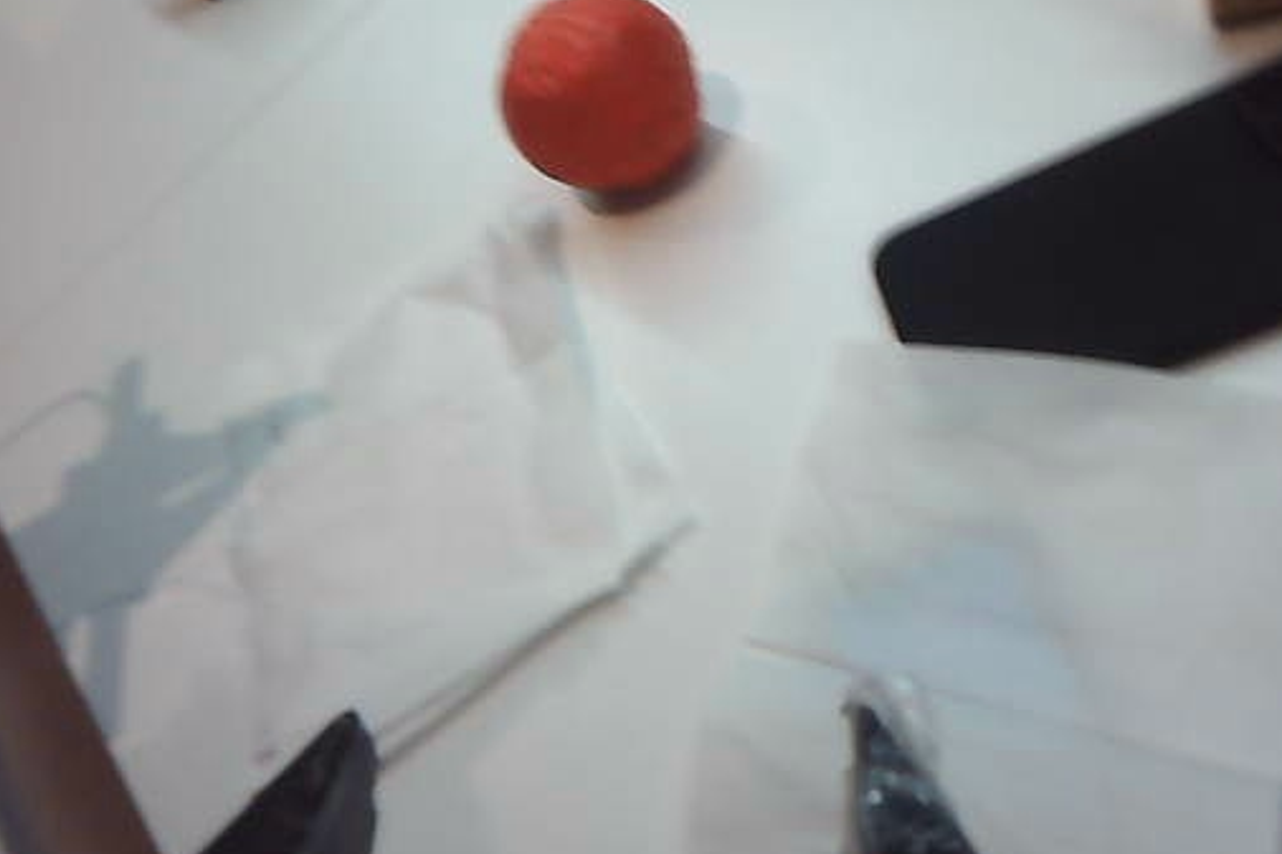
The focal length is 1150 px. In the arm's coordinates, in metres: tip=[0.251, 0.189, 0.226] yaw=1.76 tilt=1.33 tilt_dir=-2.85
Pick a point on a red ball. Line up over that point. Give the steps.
Red ball: pixel (599, 95)
Spot straight below the gripper: below the image
Offset right in the image ≈ -0.095 m
Offset up in the image ≈ 0.281 m
Image right, in the arm's axes = (cos(yaw), sin(yaw)) = (cos(1.76), sin(1.76)) = (-0.188, 0.982)
Image up, in the arm's axes = (-sin(yaw), cos(yaw)) = (-0.982, -0.188)
Move = offset right * image right + offset up * image up = -0.095 * (-0.188, 0.982) + 0.281 * (-0.982, -0.188) = (-0.258, -0.146) m
Goal = tip + move = (0.251, 0.189) + (-0.258, -0.146) = (-0.007, 0.043) m
Length of the move = sqrt((-0.258)^2 + (-0.146)^2) = 0.296 m
Lined up to begin with (within 0.02 m)? 0.296 >= 0.02, so no
